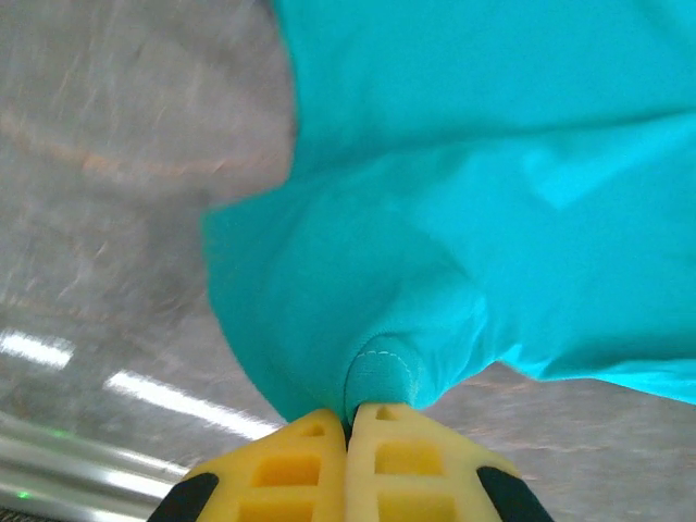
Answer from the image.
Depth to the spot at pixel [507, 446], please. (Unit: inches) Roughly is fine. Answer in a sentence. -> The estimated depth of the spot at pixel [507, 446] from the camera is 12 inches.
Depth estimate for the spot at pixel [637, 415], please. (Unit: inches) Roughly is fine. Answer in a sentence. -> The spot at pixel [637, 415] has a depth from the camera of 14 inches.
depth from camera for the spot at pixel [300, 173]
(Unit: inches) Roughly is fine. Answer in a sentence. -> The range from the camera to the spot at pixel [300, 173] is 9 inches.
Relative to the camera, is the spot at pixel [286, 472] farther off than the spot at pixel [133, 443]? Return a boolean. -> False
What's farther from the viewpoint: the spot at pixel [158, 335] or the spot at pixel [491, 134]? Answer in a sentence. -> Comparing how far the spot at pixel [158, 335] and the spot at pixel [491, 134] are from the camera, the farther is the spot at pixel [491, 134].
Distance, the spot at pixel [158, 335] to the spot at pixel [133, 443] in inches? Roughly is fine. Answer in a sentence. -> The segment joining the spot at pixel [158, 335] and the spot at pixel [133, 443] has a length of 2 inches.
